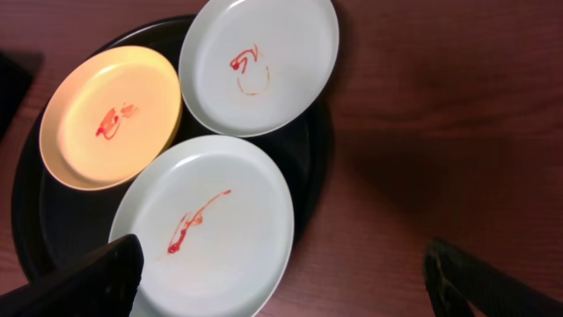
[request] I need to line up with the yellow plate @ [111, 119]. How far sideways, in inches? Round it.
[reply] Left 8 inches
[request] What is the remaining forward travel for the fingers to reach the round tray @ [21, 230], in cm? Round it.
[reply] About 18 centimeters
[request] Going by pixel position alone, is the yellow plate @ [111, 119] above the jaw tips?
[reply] Yes
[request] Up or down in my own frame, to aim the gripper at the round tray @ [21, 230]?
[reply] Down
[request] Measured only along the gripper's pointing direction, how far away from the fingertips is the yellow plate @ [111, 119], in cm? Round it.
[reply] About 26 centimeters
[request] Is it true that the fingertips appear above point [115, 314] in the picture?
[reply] Yes
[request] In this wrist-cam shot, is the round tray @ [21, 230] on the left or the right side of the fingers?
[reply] Left
